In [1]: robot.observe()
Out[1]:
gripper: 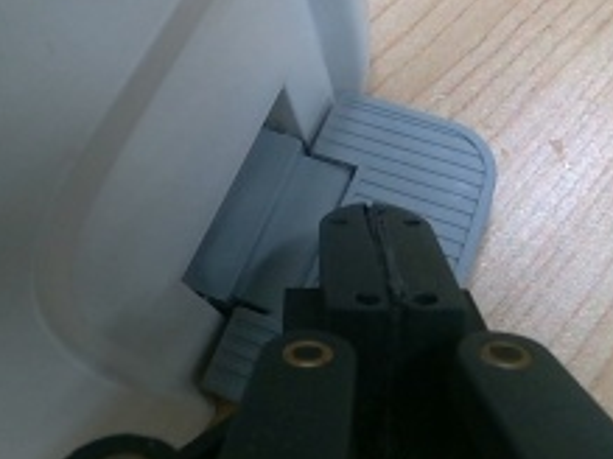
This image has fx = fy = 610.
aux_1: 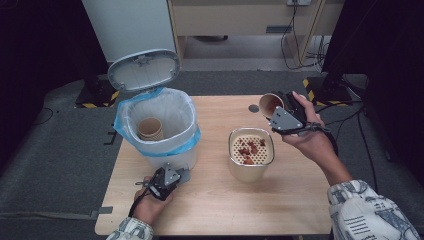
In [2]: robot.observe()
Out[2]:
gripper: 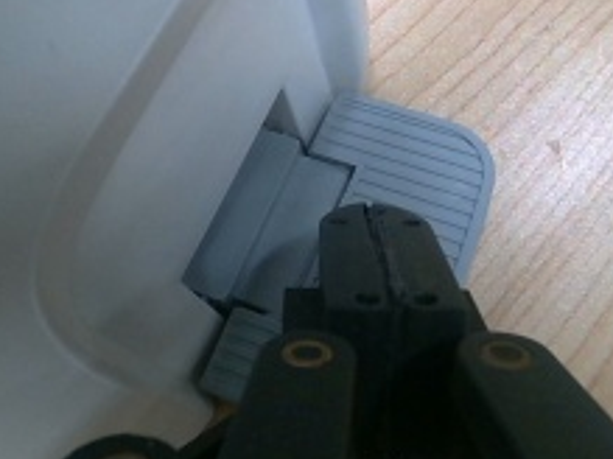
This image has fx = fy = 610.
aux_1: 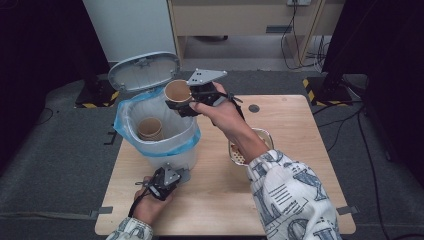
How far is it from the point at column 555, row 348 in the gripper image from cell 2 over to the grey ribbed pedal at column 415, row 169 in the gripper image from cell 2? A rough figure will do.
Around 43 mm
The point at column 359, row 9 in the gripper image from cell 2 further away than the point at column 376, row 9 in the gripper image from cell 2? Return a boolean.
False
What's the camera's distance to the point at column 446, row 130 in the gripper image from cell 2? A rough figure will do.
Around 123 mm
